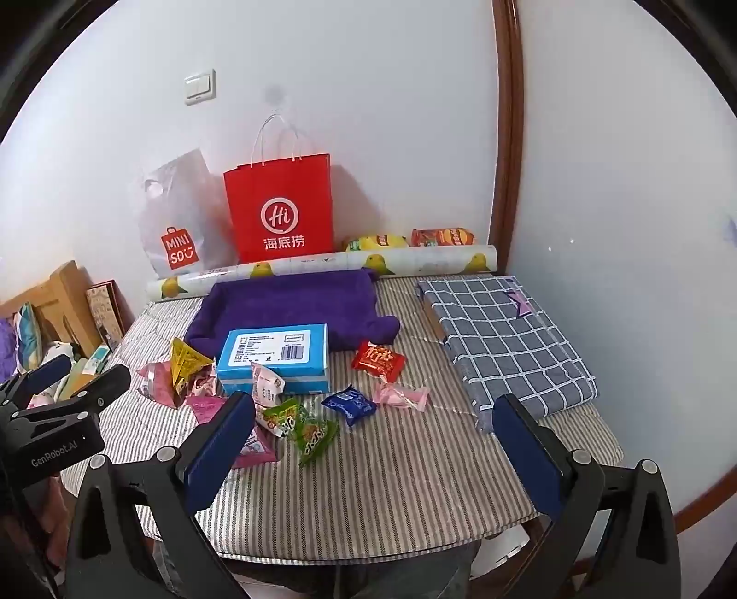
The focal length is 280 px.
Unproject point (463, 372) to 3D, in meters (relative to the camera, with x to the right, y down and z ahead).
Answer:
(0.123, 0.081, 0.375)

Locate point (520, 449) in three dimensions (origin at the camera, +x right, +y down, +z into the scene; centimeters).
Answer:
(5.0, 4.6, 7.9)

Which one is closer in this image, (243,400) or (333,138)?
(243,400)

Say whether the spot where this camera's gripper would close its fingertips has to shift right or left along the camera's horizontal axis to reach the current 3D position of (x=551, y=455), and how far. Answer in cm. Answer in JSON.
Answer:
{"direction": "right", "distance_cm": 5.1}

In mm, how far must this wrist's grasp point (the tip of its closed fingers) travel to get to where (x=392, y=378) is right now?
281

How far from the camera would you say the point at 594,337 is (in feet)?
1.515

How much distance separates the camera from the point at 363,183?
2.198ft

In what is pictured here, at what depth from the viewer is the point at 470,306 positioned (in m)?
0.501

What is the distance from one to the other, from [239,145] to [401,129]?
1.333 ft

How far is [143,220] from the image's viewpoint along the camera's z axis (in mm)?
477

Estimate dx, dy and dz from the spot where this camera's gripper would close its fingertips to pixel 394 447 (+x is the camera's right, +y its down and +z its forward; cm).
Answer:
(2.2, 12.5, 18.7)

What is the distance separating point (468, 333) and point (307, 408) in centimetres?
26.9

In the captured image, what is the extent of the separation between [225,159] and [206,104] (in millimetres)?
169

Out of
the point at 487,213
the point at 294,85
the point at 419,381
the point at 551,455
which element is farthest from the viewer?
the point at 487,213

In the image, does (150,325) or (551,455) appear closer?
(551,455)

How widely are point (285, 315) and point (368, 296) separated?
6.42 inches

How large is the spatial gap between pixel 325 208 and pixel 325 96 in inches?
11.65

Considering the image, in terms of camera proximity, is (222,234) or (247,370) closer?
(247,370)

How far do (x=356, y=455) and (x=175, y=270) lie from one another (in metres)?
0.590

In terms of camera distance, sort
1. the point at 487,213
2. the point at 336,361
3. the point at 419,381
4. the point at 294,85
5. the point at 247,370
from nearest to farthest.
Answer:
the point at 247,370 → the point at 419,381 → the point at 336,361 → the point at 294,85 → the point at 487,213

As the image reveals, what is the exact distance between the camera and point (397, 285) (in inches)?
24.52

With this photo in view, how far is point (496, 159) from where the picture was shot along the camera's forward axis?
66.2 cm

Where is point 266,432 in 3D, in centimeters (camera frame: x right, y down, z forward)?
(-13.9, 15.3, 32.6)

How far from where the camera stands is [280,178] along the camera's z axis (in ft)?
1.701

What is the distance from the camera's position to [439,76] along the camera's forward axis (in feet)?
1.693

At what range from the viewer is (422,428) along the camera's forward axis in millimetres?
336

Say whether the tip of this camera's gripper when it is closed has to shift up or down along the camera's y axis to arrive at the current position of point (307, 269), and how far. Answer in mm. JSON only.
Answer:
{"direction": "up", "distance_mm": 132}
